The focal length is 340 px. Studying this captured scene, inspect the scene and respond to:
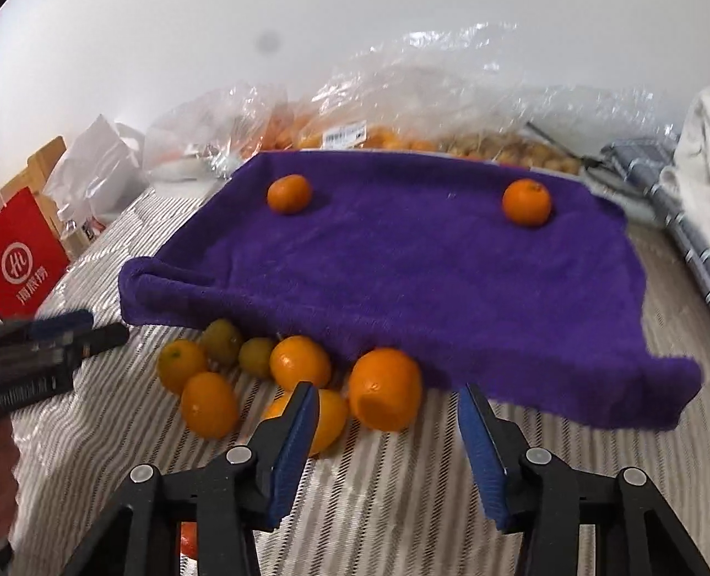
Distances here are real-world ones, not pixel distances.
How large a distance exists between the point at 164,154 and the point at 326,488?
473 mm

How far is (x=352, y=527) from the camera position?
124 millimetres

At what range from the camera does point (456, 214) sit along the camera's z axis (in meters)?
0.277

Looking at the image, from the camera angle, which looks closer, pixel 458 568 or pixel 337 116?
pixel 458 568

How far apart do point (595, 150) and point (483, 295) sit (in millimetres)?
278

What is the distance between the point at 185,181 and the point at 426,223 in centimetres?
34.7

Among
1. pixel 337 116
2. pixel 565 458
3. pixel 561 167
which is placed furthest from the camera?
pixel 337 116

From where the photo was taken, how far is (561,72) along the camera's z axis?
0.897 ft

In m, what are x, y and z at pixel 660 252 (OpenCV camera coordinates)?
(0.293, -0.039, 0.228)

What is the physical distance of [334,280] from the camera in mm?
234

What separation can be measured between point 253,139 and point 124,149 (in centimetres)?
31.6

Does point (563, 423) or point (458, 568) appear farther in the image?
point (563, 423)

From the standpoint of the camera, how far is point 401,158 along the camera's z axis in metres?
0.303

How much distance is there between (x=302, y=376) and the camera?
0.163 m

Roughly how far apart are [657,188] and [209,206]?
41.2 cm

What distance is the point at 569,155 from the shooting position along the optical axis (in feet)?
1.037

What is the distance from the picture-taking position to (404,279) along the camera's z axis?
0.742 ft

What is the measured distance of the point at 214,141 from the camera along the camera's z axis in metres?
0.388

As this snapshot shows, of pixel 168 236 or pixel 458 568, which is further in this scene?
pixel 168 236

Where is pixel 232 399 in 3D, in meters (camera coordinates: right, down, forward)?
(-0.066, 0.058, 0.164)

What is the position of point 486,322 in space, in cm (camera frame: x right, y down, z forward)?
(7.8, 2.0, 19.2)

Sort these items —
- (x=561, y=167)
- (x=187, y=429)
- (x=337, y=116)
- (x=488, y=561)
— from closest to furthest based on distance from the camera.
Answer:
(x=488, y=561)
(x=187, y=429)
(x=561, y=167)
(x=337, y=116)

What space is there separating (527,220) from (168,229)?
0.360 meters
